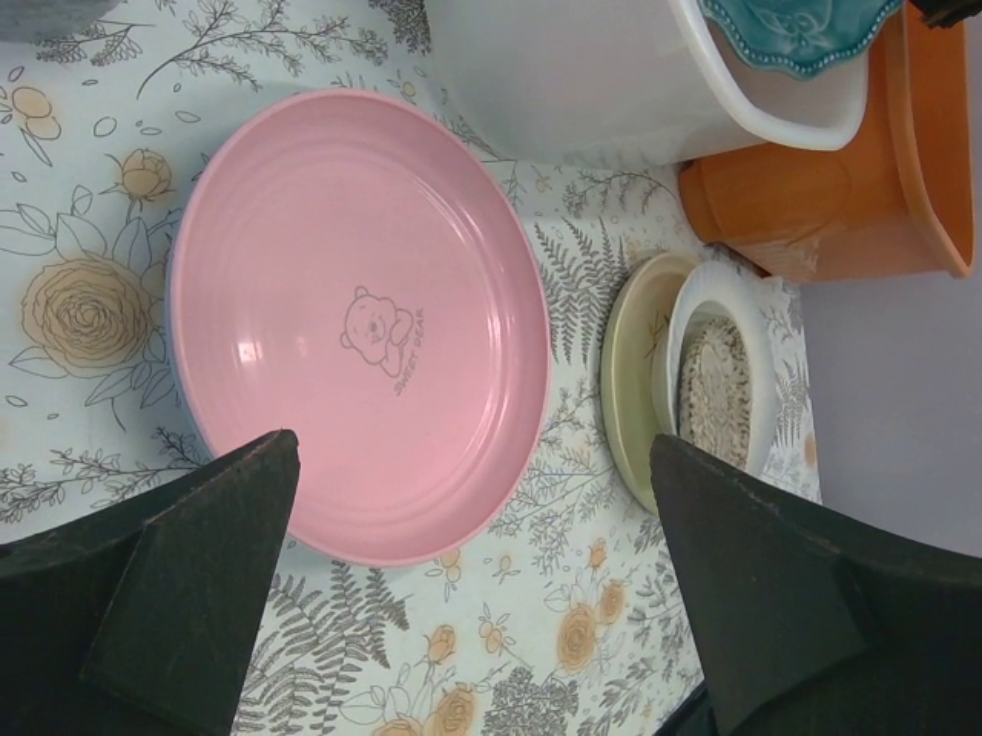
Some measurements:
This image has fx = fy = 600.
<question>Which is closer to the gripper's jaws: the pink plate at (356, 307), or the cream-green plate at (646, 299)?</question>
<answer>The pink plate</answer>
<question>In this picture, the teal plate at (792, 37) is left of the gripper or right?</question>
<answer>Right</answer>
<question>Moving forward 48 cm along where it's aimed, does the hand stay short of the teal plate at (792, 37)? (yes/no)</question>
<answer>No</answer>
